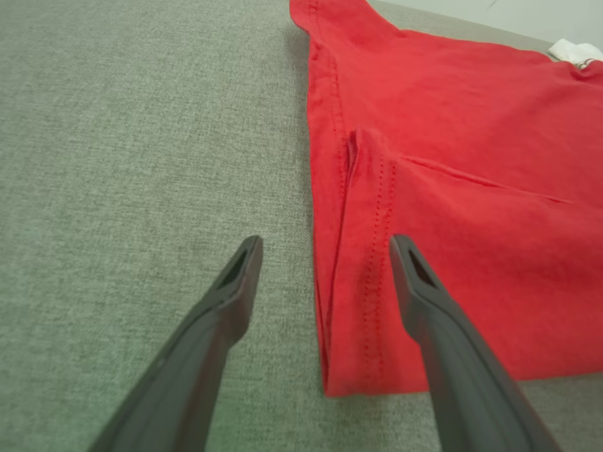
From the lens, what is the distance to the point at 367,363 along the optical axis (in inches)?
4.00

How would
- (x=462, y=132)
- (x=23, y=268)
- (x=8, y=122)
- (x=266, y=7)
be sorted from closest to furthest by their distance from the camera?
(x=23, y=268), (x=8, y=122), (x=462, y=132), (x=266, y=7)

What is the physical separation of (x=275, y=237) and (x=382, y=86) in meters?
0.12

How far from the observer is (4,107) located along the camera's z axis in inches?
5.56

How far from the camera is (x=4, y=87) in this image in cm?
14.9

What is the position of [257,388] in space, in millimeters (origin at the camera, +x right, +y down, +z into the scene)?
(-13, 50, 97)

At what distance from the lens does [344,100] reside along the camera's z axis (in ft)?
0.51

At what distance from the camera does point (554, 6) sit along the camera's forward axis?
46.2 cm

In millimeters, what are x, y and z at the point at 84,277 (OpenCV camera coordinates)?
(-71, 17, 107)

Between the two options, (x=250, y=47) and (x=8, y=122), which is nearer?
(x=8, y=122)

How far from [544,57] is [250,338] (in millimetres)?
307

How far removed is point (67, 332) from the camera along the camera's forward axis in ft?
0.33

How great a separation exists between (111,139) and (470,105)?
0.19 meters

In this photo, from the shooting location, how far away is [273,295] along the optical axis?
112 mm

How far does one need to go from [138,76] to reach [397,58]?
0.504ft

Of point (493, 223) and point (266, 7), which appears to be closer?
point (493, 223)

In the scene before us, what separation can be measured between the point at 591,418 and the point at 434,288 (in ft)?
0.30

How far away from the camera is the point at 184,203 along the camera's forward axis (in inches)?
4.94

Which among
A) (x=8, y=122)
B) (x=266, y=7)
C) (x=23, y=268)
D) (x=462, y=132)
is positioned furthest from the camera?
(x=266, y=7)

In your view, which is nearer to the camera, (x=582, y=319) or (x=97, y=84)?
(x=582, y=319)

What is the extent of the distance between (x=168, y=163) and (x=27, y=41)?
122mm

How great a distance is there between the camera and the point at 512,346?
11.3cm

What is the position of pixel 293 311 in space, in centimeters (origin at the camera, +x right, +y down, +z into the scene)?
(-0.3, 3.0, 11.0)
